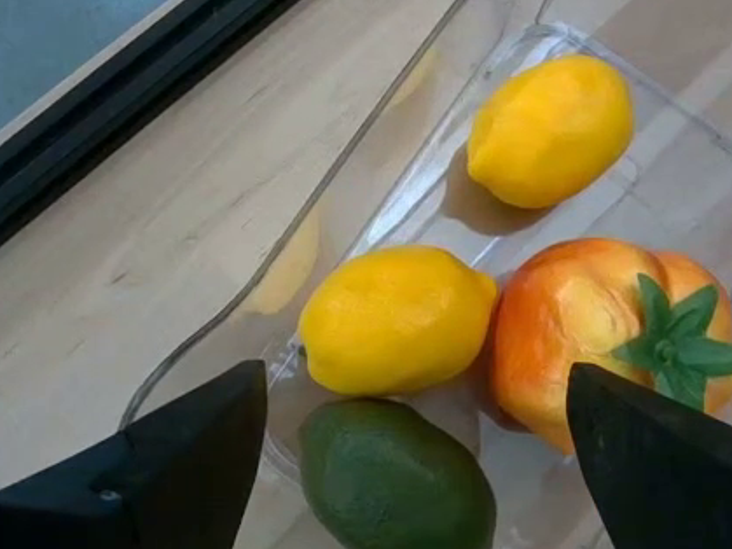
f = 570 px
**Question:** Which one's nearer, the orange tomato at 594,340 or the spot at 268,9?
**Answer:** The orange tomato at 594,340 is in front.

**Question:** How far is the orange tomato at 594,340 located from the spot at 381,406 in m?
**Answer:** About 0.078 m.

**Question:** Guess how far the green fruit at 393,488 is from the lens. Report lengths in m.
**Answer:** The green fruit at 393,488 sits about 0.190 m away.

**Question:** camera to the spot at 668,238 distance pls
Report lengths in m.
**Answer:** I'd estimate 0.247 m.

